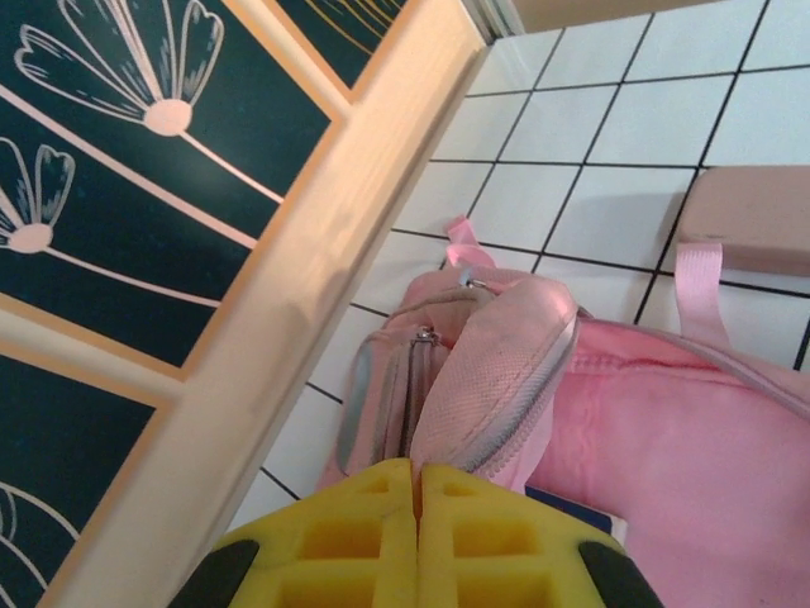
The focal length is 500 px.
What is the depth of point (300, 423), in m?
0.52
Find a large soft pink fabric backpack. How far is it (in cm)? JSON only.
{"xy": [667, 431], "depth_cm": 29.3}
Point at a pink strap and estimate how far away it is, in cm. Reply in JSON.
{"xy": [699, 265], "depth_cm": 32.7}
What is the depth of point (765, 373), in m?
0.27
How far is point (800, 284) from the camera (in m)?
0.33
